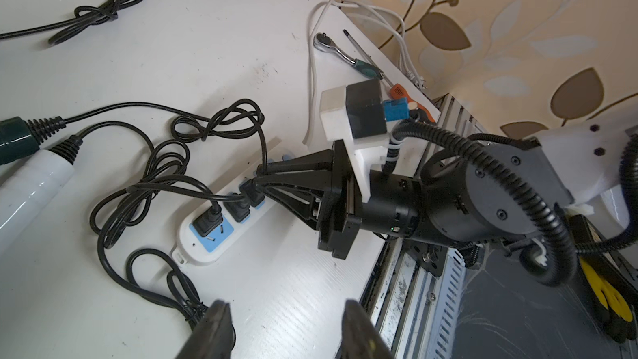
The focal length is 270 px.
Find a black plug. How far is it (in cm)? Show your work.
Pixel: (207, 220)
Endpoints: (197, 231), (221, 210)
Size in the image = √((221 - 197)² + (231 - 210)²) = 32 px
Real size ≈ 3.1 cm
Depth = focal length · real size / size in the image = 270 · 3.1 / 32 = 26.2 cm
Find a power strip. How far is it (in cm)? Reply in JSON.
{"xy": [197, 249], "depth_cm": 27.1}
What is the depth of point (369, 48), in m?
0.565
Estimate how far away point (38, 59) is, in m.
0.297
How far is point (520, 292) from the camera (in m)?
0.463
